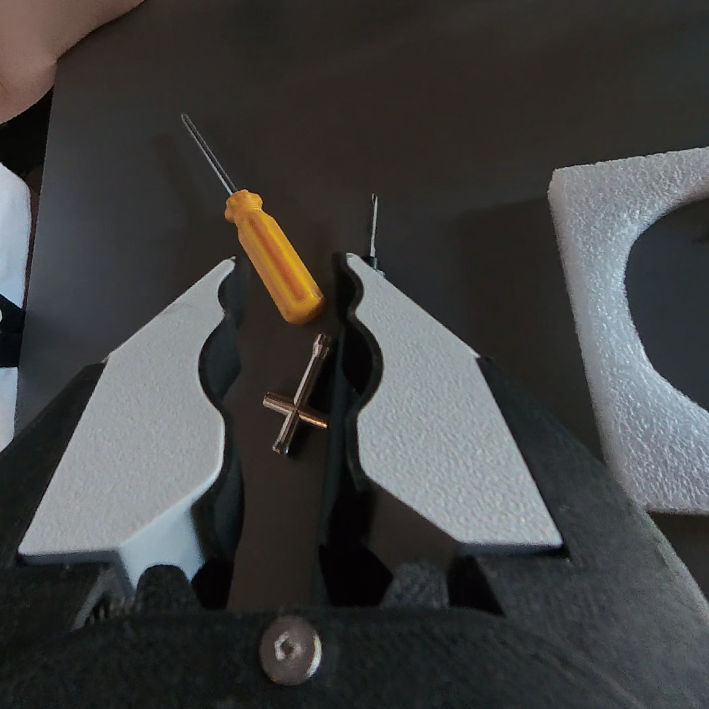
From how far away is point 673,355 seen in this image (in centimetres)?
17.4

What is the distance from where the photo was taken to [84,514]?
6.6cm

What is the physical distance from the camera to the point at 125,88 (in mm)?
271

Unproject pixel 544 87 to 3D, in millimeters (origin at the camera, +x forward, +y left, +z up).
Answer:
(219, -82, 119)

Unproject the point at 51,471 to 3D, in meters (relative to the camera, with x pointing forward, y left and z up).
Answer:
(0.071, 0.045, -0.017)

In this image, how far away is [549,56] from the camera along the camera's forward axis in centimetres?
22.5

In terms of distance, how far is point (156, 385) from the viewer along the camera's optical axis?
0.283ft

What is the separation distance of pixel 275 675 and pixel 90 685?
0.018 meters

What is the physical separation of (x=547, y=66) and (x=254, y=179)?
14.2 cm

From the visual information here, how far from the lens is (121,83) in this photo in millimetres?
273

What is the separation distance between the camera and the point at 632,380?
0.527 ft

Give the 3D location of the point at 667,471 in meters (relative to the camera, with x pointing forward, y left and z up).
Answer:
(0.151, -0.083, -0.030)

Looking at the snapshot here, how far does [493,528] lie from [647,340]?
0.134 m

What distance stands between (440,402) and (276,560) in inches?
4.30

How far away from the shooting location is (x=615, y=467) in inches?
6.14

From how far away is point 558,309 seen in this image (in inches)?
7.27
